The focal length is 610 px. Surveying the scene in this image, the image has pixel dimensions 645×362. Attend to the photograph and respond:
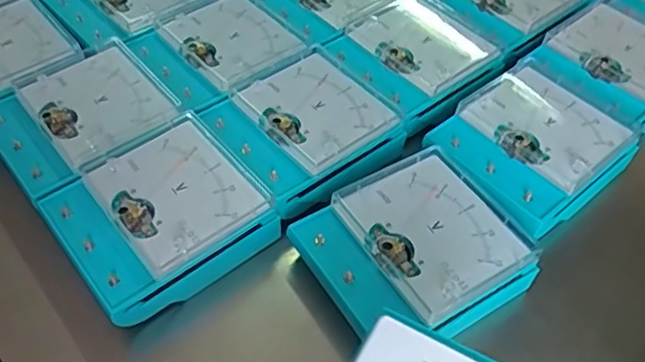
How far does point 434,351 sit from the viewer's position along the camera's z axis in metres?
0.238

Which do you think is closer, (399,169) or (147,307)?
(147,307)

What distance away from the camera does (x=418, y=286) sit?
0.342m

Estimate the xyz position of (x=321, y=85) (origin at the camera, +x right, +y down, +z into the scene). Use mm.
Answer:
(-1, -69, 444)

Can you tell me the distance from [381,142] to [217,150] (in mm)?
112

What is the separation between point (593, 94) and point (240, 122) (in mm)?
256

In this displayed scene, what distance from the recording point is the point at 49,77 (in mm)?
438

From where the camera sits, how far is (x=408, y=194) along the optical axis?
1.249 feet

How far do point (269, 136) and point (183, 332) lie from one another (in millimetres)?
139

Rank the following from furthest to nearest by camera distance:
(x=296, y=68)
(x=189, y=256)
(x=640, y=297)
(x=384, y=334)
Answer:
(x=296, y=68) > (x=640, y=297) > (x=189, y=256) > (x=384, y=334)

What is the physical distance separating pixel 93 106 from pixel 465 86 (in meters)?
0.268

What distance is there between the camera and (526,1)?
1.695 ft

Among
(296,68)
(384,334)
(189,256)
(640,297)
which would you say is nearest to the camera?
(384,334)

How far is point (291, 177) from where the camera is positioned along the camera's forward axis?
1.281 ft

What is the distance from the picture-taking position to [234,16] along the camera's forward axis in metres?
0.492

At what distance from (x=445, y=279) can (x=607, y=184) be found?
16.4 cm

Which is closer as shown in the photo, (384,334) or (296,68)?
(384,334)

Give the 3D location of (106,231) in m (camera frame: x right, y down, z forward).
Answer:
(-0.128, 0.030, 0.363)

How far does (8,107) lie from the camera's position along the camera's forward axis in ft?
1.394

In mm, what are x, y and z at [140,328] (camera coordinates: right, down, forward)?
(-108, 88, 362)

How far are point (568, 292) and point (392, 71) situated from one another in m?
0.198

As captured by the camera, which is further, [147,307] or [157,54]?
[157,54]

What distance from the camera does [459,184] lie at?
38.8 centimetres
